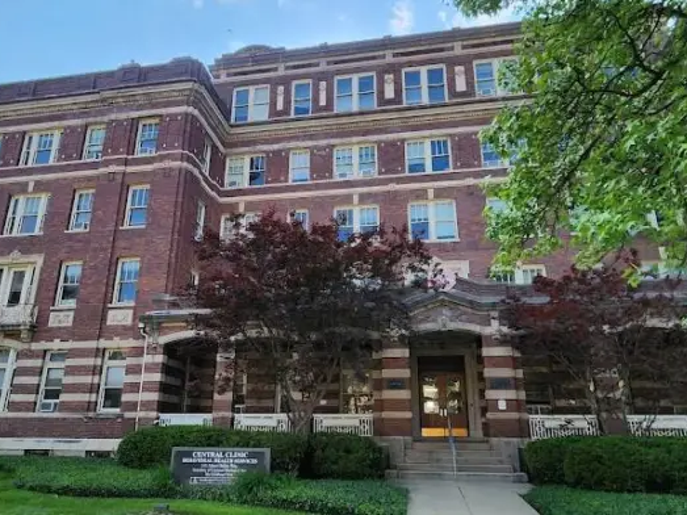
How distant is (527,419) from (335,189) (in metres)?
13.3

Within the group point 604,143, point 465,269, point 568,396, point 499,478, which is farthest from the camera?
point 465,269

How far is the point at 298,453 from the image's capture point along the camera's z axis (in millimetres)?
13931

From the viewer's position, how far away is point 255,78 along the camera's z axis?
2834 cm

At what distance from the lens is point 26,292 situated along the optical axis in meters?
21.9

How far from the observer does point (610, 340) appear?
45.7 feet

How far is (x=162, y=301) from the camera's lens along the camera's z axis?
1996cm

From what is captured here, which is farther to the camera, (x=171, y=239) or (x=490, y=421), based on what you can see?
(x=171, y=239)

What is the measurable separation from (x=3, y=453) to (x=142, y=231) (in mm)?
9729

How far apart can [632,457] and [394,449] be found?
6.65 m

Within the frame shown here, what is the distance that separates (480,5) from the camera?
8.46 meters

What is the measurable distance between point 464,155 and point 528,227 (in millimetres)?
16219

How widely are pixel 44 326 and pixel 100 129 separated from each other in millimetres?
9363

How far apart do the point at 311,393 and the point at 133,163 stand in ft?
46.6

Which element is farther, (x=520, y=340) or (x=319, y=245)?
(x=520, y=340)

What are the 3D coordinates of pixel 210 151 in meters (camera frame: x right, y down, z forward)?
(-6.45, -5.13, 25.37)

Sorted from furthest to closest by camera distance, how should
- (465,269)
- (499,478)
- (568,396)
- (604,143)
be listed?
(465,269) > (568,396) > (499,478) > (604,143)

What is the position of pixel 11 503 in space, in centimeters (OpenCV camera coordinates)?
(-682, 505, 1064)

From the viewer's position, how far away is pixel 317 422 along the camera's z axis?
1758 centimetres

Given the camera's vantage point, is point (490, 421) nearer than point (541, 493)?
No

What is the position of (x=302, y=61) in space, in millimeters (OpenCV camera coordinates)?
(-2221, -10658, 28474)

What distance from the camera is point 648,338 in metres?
14.5

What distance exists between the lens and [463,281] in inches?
708
